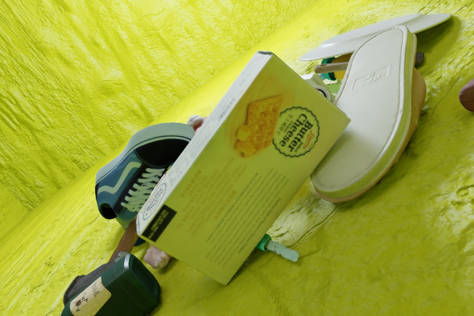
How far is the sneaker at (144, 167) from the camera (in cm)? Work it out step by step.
Opposite edges: (176, 122), (105, 219)
Physical span parallel to the image plane ≈ 17.5 cm
Span in pixels = √((176 - 105)² + (219 - 122)²) = 120 px
Focal length ≈ 430 px
Distance from the camera = focal length · physical span / span in pixels = 430 · 17.5 / 120 = 62.7 cm
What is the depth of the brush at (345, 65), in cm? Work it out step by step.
Opposite edges: (314, 68), (424, 58)
Physical span parallel to the image plane ≈ 15.3 cm
Span in pixels = √((424 - 314)² + (68 - 58)²) = 110 px
Distance from the camera = focal length · physical span / span in pixels = 430 · 15.3 / 110 = 59.8 cm
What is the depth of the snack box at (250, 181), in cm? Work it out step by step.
Opposite edges: (306, 82), (175, 258)
Physical span parallel to the image plane ≈ 21.7 cm
Span in pixels = √((306 - 175)² + (258 - 82)²) = 219 px
Distance from the camera = focal length · physical span / span in pixels = 430 · 21.7 / 219 = 42.6 cm
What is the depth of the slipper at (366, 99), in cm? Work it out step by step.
Opposite edges: (403, 25), (343, 202)
Physical span parallel to the image plane ≈ 20.6 cm
Span in pixels = √((403 - 343)² + (202 - 25)²) = 187 px
Distance from the camera = focal length · physical span / span in pixels = 430 · 20.6 / 187 = 47.4 cm
